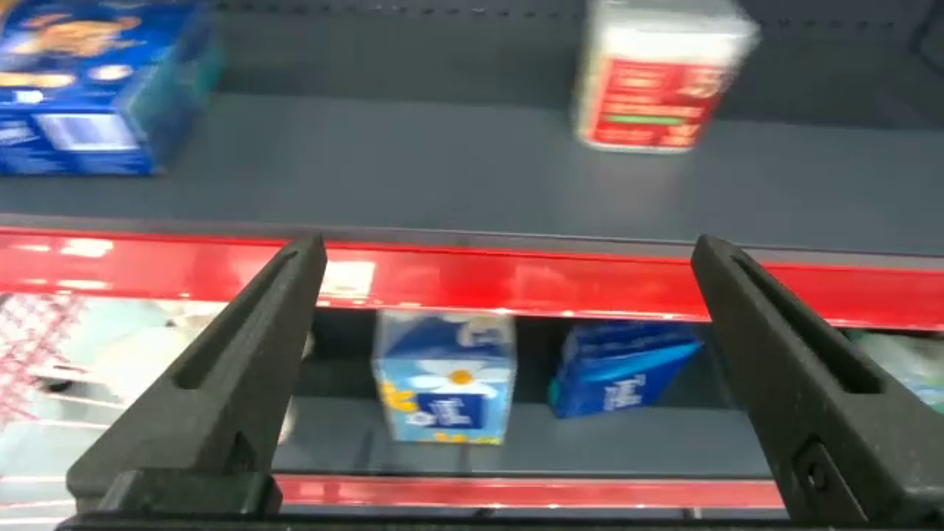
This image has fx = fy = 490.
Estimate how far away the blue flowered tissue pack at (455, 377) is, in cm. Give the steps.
Actual size ≈ 13.8 cm
Edge pixels: (374, 375), (513, 380)
Size in the image = sqrt((513 - 374)^2 + (380 - 375)^2) = 139 px
Distance = focal length * actual size / size in the image = 490 * 13.8 / 139 = 48.6 cm
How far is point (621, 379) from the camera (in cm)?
56.3
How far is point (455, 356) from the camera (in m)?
0.466
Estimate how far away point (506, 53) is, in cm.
42.5
